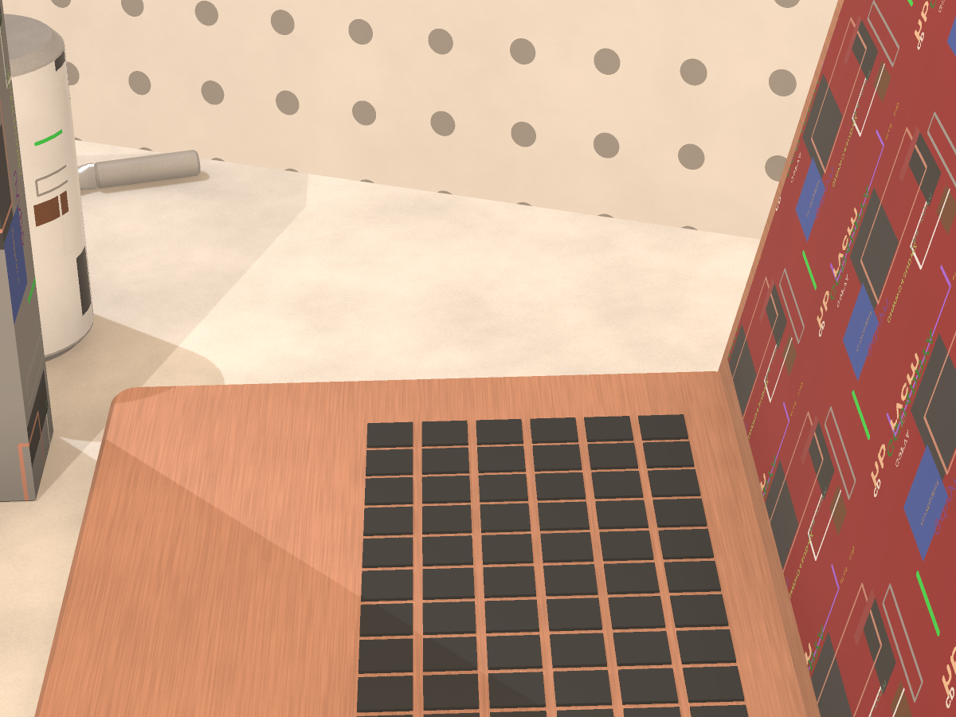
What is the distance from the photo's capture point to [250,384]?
0.834m

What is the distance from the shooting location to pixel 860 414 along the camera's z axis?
25.83 inches

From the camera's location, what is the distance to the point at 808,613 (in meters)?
0.667

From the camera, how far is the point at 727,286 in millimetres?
927

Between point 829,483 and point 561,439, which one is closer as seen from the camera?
point 829,483

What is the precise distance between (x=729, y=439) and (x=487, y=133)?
1.786 ft

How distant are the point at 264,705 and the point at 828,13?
0.654 meters

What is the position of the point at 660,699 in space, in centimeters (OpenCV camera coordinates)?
(5.2, 9.8, 65.8)

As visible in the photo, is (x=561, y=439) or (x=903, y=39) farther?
(x=561, y=439)

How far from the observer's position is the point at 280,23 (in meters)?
1.327

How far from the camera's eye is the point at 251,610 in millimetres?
704

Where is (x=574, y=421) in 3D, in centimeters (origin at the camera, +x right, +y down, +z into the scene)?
(3.4, 2.2, 80.3)

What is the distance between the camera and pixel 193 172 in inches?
40.64

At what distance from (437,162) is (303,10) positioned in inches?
4.58

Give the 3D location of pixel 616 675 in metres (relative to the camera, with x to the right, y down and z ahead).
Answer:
(0.040, 0.092, 0.671)

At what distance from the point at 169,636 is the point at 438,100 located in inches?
26.12

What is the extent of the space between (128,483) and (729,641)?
0.710 ft

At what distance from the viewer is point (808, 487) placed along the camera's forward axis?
693 millimetres

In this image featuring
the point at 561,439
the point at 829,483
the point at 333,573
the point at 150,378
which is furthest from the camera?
the point at 150,378

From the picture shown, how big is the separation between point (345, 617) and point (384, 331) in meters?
0.216

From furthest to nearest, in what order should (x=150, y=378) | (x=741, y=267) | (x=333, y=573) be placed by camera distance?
(x=741, y=267)
(x=150, y=378)
(x=333, y=573)

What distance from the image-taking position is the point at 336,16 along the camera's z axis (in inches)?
51.61

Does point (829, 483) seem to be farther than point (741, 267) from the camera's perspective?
No
